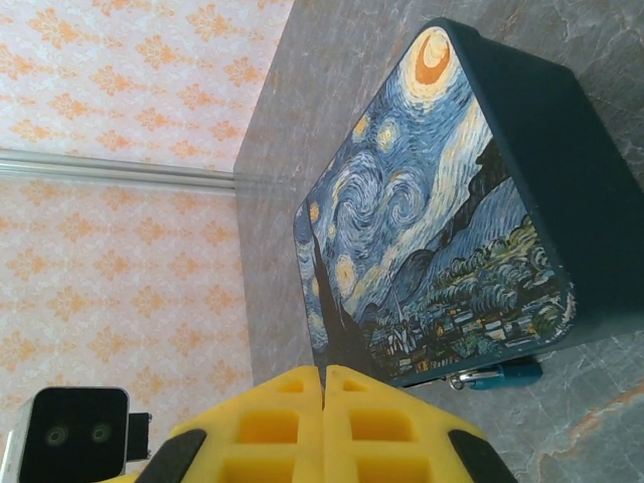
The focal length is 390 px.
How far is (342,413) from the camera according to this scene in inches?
2.74

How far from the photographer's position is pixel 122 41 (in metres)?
0.542

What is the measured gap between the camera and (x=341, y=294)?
0.215 meters

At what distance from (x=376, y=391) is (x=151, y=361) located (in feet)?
2.235

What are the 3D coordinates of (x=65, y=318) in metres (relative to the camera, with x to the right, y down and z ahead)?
(-0.426, 0.131, 0.638)

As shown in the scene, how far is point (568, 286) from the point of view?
10.4cm

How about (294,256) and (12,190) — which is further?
(12,190)

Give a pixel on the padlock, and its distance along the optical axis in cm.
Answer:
(495,375), 18.4 cm

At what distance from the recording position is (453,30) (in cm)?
14.5

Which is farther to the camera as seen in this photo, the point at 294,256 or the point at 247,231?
the point at 247,231

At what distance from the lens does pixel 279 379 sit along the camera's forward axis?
82 millimetres

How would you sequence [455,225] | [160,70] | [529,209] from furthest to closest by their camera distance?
[160,70]
[455,225]
[529,209]

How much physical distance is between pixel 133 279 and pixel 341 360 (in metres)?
0.608

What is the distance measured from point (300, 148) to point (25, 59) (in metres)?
0.417

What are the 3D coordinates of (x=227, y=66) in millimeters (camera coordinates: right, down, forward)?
(-152, -265, 605)

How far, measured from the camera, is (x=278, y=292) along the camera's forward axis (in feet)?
1.749

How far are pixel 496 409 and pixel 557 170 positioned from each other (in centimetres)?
14.2

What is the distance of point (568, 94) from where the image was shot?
16.4 cm
